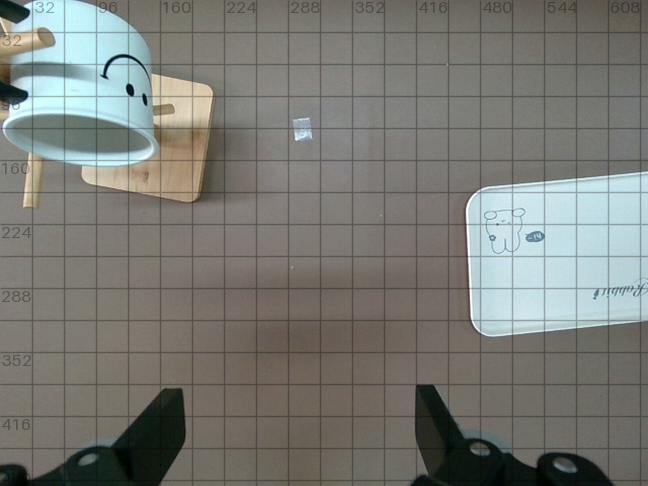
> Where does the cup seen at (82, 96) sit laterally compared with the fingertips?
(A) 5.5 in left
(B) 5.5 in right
A
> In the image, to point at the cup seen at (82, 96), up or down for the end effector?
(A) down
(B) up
B
